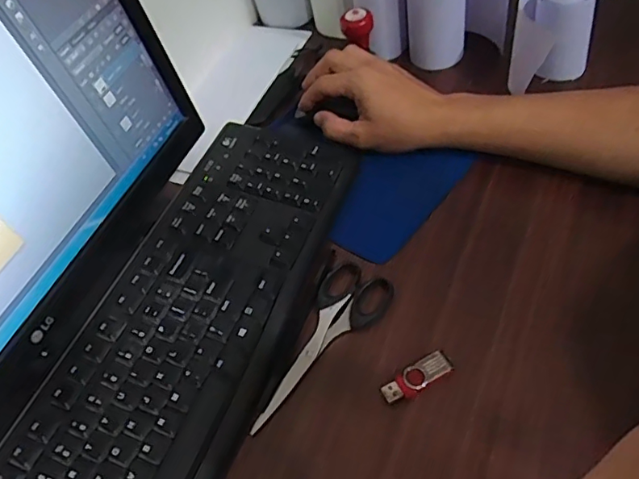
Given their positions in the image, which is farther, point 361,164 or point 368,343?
point 361,164

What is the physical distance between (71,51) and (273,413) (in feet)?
0.932

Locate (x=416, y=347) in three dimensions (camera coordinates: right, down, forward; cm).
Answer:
(7.2, 8.0, 39.6)

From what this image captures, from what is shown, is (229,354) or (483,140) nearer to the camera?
(229,354)

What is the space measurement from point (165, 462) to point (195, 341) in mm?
88

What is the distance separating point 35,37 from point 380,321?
0.305m

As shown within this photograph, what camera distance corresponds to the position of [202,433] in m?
0.371

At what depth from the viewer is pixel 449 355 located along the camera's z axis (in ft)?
1.278

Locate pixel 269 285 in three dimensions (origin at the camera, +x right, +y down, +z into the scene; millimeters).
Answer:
(-41, 38, 433)

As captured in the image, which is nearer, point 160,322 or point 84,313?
point 160,322

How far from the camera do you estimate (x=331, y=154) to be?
518 mm

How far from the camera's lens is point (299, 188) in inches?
19.38

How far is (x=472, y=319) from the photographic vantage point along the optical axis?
0.410 meters

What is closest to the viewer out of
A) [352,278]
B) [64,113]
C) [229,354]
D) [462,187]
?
[64,113]

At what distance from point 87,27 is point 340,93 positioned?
9.18 inches

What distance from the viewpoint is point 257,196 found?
1.613 feet

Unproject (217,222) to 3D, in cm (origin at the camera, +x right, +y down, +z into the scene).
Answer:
(-9.1, -1.5, 47.4)

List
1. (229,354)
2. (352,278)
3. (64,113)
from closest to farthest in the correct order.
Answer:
1. (64,113)
2. (229,354)
3. (352,278)

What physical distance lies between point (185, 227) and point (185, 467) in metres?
0.202

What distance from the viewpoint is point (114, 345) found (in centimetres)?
41.4

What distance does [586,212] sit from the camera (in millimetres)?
443

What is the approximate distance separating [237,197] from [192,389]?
0.180m

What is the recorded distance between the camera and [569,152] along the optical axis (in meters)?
0.455
